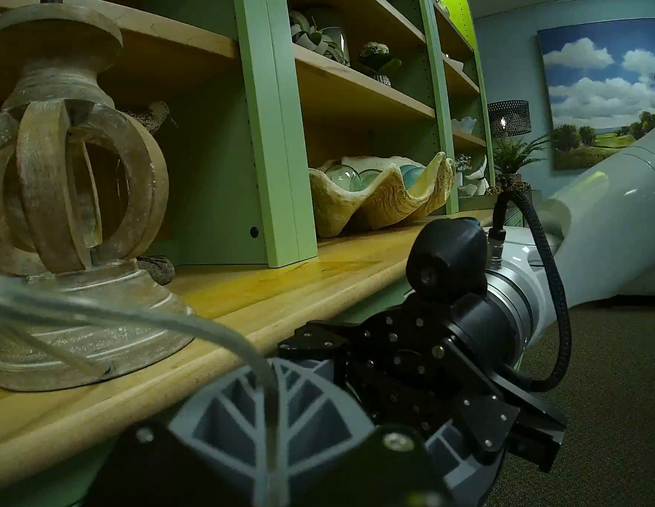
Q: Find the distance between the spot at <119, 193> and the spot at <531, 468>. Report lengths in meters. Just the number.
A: 1.360
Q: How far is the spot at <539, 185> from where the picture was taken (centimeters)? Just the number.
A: 318.1
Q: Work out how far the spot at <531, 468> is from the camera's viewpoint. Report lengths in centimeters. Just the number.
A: 105.6
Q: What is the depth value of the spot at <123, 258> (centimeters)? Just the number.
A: 21.0
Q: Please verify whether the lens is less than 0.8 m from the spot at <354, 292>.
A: Yes.
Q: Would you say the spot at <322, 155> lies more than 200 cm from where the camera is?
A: No.
